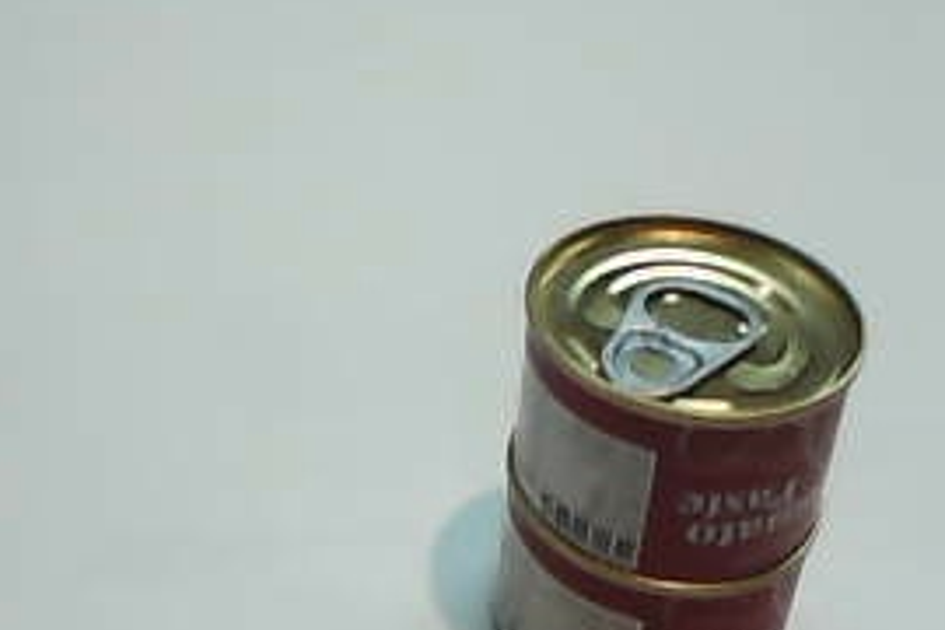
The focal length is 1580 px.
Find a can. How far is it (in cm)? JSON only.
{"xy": [694, 348], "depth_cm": 24.8}
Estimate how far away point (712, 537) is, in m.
0.246
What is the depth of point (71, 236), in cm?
39.2
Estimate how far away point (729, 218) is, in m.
0.416
